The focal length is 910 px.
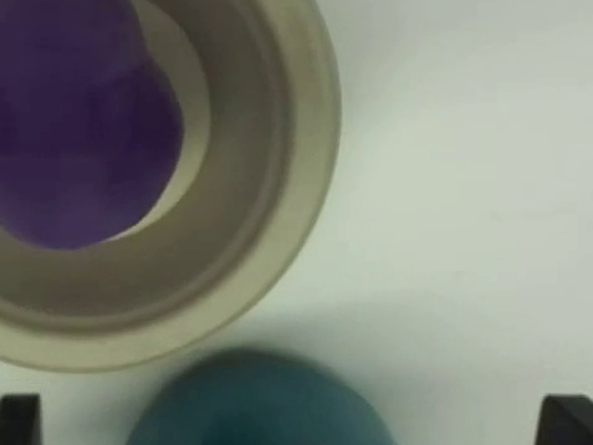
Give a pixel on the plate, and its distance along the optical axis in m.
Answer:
[317,126], 0.274 m

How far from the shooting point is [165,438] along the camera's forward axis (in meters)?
0.30

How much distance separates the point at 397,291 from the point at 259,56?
108mm

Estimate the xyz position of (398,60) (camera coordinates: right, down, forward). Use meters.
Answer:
(0.031, -0.052, 0.316)

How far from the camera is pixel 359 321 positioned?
1.124 ft

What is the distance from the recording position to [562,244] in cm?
34.7

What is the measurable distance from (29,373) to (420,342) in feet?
0.48

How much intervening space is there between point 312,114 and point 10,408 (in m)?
0.15

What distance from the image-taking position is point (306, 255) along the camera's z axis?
33.1cm

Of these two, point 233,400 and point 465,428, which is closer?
point 233,400

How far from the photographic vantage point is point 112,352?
0.875ft

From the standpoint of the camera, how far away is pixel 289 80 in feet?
0.89

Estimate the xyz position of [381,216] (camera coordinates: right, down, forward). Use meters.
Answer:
(0.028, -0.001, 0.332)

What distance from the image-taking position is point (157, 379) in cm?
33.5

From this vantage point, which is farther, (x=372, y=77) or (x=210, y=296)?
(x=372, y=77)

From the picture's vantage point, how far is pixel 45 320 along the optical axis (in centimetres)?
26.0
